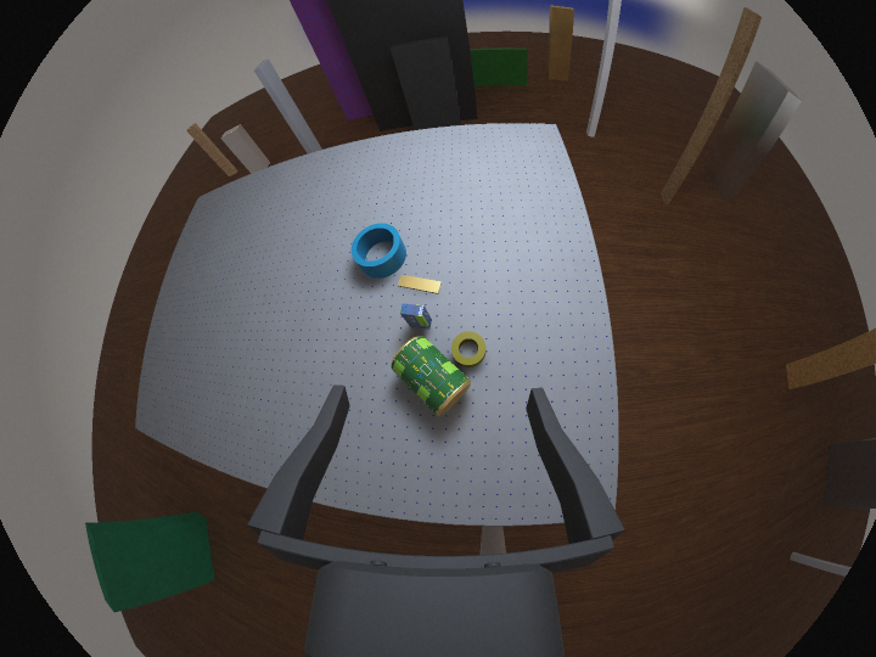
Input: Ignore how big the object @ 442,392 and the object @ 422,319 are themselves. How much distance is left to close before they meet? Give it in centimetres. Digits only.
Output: 2.4
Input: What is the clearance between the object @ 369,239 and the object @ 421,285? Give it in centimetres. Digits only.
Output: 1.5
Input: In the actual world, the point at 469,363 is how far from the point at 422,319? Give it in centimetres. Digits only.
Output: 10.2
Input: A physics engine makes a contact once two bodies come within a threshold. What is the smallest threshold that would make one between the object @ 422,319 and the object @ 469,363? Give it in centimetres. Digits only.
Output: 5.0
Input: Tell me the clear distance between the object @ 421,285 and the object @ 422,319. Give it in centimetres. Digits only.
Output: 5.0
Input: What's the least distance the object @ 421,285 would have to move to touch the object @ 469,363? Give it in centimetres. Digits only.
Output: 9.2
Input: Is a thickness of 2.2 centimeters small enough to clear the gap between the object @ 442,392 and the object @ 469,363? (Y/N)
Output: N
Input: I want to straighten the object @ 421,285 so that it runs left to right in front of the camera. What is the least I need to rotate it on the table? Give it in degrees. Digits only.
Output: 16
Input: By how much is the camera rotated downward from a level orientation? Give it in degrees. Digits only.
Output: 70
